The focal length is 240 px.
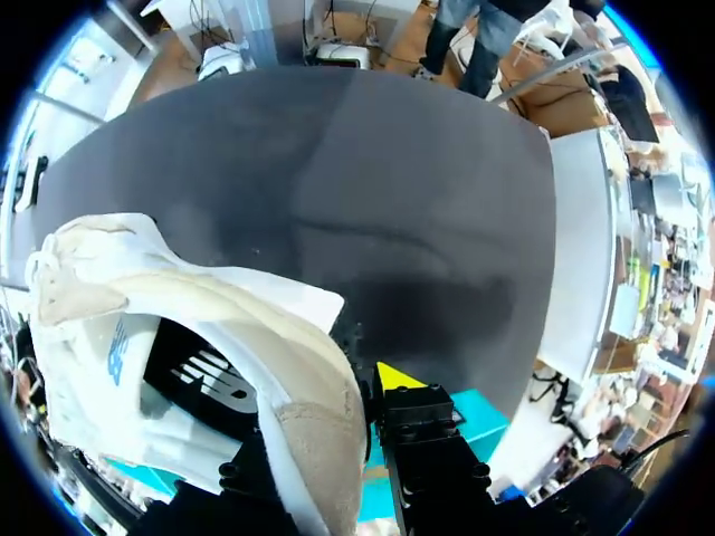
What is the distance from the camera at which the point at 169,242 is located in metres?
0.310

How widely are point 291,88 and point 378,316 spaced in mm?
420

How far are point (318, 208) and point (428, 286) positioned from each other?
0.222 m

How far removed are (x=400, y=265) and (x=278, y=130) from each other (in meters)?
0.297

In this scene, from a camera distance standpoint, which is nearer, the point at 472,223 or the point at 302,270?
the point at 302,270

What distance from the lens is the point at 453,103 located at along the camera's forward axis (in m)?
0.345

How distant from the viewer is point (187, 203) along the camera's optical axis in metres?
0.306

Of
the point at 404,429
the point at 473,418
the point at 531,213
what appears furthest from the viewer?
the point at 531,213

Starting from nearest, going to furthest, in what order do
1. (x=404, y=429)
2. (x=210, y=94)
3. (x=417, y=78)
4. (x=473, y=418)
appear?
(x=404, y=429) → (x=210, y=94) → (x=417, y=78) → (x=473, y=418)

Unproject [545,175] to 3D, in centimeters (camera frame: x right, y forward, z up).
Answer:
(46.8, 40.6, 24.0)

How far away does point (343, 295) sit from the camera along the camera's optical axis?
1.218 ft

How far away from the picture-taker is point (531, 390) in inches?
61.68

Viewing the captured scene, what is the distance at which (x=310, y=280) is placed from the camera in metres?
0.359

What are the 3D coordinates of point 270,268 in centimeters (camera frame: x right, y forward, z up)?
(-13.1, 34.8, 0.7)

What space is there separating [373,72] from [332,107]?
0.387 ft

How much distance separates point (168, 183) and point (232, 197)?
14.2 cm

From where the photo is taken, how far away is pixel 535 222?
41.7 cm

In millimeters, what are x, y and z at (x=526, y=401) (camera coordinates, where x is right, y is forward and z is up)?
(1597, 1536, -1200)

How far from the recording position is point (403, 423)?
0.073m

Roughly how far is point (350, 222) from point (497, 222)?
29.1 cm

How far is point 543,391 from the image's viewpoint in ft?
5.098

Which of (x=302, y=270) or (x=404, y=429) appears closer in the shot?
(x=404, y=429)

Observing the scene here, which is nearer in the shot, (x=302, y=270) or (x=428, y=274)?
(x=302, y=270)
